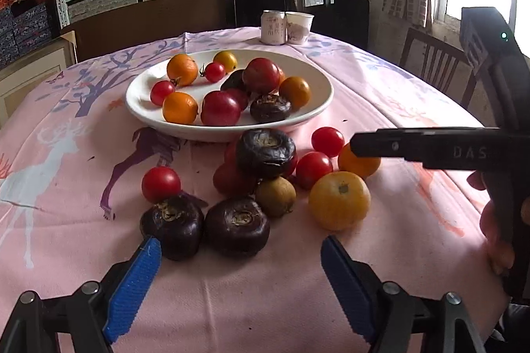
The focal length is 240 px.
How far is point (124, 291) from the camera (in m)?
0.07
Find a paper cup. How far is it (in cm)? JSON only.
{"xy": [299, 22], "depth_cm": 50.3}
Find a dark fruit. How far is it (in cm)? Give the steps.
Location: (236, 223)
Endpoints: (205, 230), (269, 225)
Span in the image = √((269 - 205)² + (230 - 225)²) = 64 px
Real span ≈ 3.9 cm
Depth = focal length × real span / span in the image = 240 × 3.9 / 64 = 14.6 cm
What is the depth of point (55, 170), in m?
0.21
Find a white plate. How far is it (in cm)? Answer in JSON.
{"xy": [137, 94], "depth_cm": 27.0}
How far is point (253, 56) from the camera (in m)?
0.37
